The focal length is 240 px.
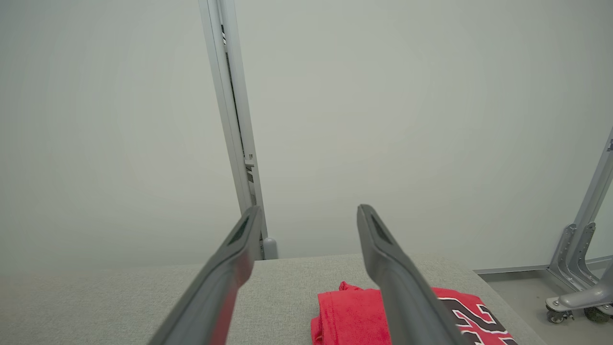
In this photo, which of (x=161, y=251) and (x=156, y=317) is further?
(x=161, y=251)

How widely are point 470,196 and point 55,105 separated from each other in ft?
3.652

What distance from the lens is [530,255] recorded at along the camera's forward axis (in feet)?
2.442

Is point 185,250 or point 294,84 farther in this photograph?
point 185,250

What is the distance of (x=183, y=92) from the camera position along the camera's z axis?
55.6 cm

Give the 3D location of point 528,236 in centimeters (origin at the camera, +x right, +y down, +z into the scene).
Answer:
(69.6, 14.1, 71.7)

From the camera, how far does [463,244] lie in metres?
0.728

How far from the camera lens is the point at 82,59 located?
20.51 inches

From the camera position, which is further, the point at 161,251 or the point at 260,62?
the point at 161,251

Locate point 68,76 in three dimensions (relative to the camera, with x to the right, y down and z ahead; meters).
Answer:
(-0.563, -0.273, 0.532)

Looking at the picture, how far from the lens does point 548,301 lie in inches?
25.44

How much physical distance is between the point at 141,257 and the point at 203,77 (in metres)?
0.568

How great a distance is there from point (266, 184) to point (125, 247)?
0.481 m

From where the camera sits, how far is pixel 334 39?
523 millimetres

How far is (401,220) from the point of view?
2.287ft

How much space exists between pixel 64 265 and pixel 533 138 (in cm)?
143.1

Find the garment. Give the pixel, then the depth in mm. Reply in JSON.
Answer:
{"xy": [345, 316], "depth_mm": 255}

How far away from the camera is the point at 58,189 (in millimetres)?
635
